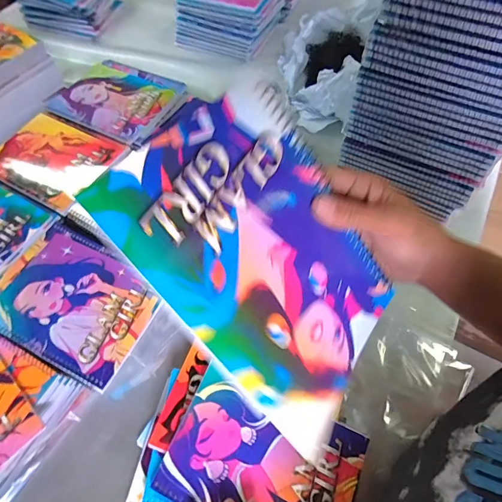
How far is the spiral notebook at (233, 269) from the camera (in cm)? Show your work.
Edges: (97, 177), (326, 443)
Real size ≈ 21.8 cm
Size in the image = √((326 - 97)² + (443 - 177)²) = 351 px
Focal length ≈ 370 px
Depth = focal length · real size / size in the image = 370 · 21.8 / 351 = 23.0 cm
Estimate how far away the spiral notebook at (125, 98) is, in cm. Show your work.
Edges: (46, 109), (186, 88)
Real size ≈ 26.0 cm
Size in the image = √((186 - 46)² + (109 - 88)²) = 142 px
Depth = focal length · real size / size in the image = 370 · 26.0 / 142 = 67.7 cm
